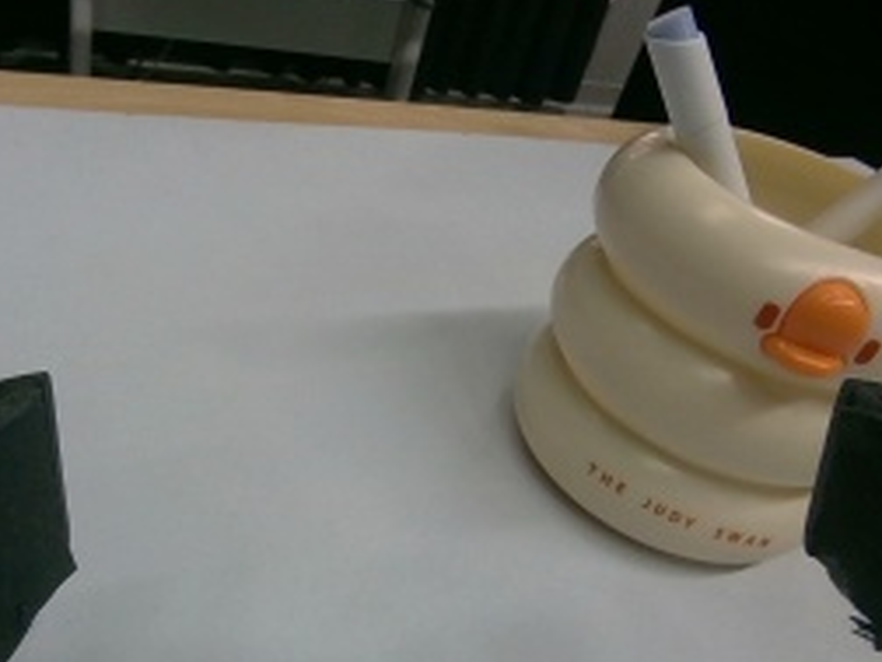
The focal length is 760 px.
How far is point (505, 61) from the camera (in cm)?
258.7
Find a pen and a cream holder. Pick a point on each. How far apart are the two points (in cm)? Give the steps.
Pen: at (677, 40), depth ≈ 17.8 cm
Cream holder: at (722, 313), depth ≈ 17.4 cm
Difference in the image plane ≈ 6.5 cm
Depth difference = 17.8 - 17.4 = 0.4 cm
Total distance = sqrt(difference in the image plane^2 + depth difference^2) = sqrt(6.5^2 + 0.4^2) = 6.5 cm
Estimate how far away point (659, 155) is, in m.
0.192
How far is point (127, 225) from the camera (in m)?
0.294
